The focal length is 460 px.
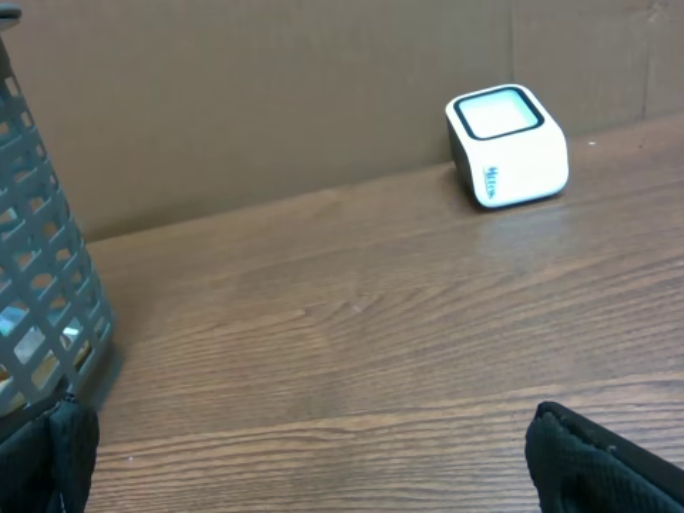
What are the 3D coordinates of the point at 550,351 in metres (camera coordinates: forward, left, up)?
(0.314, -0.136, -0.062)

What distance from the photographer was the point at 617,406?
269 mm

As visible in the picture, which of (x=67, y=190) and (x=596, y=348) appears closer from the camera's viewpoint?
(x=596, y=348)

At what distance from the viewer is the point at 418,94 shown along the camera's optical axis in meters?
0.570

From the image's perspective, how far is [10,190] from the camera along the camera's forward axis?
29.1 centimetres

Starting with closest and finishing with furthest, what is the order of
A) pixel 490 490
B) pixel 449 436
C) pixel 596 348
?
pixel 490 490 → pixel 449 436 → pixel 596 348

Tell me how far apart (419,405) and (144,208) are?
1.727 ft

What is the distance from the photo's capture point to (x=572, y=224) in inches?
16.92

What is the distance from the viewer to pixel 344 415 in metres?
0.305

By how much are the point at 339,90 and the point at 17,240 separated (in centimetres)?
39.8

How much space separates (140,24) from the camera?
533 mm

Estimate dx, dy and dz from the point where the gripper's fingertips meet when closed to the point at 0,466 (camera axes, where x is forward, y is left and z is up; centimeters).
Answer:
(-2.7, 4.5, 0.1)

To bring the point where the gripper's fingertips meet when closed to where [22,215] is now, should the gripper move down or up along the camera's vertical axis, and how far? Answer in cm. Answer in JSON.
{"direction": "up", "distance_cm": 6.2}

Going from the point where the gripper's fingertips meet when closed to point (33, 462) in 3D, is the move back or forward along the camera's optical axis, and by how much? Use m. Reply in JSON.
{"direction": "back", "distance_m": 0.019}

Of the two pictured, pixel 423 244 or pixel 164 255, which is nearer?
pixel 423 244

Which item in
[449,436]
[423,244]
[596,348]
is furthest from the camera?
[423,244]

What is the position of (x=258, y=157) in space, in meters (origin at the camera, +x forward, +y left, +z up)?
(0.618, 0.113, 0.133)

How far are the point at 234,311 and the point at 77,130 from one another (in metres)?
0.382

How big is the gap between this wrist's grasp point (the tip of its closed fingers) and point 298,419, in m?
0.228

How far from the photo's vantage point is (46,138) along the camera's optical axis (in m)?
0.608

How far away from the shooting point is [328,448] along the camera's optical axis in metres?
0.286

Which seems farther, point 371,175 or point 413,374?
point 371,175

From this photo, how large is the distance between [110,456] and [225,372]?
0.327 feet

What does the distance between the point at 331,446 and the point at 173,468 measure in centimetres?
10.8

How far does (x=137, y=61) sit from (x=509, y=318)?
20.33 inches

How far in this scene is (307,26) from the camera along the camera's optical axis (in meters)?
0.529

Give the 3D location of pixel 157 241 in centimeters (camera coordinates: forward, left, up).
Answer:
(61.9, 25.4, 2.1)
